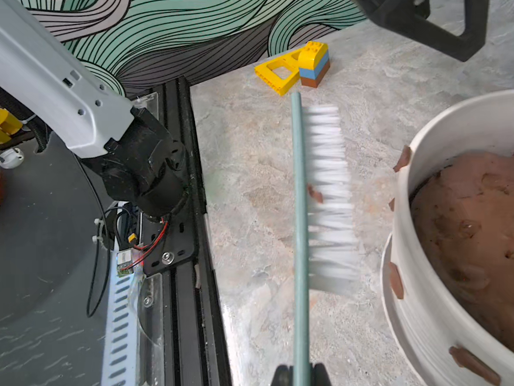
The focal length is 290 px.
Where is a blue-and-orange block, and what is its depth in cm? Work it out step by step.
Location: (313, 59)
Endpoints: (314, 41), (314, 87)
Span in the image = 87 - 41 = 46 px
Real span ≈ 7.4 cm
Distance = focal length * real span / span in the image = 290 * 7.4 / 46 = 46.7 cm
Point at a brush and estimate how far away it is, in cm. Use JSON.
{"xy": [313, 271], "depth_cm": 9.2}
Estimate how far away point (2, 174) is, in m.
0.504
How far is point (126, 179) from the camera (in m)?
0.312
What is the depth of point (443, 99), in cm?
42.3
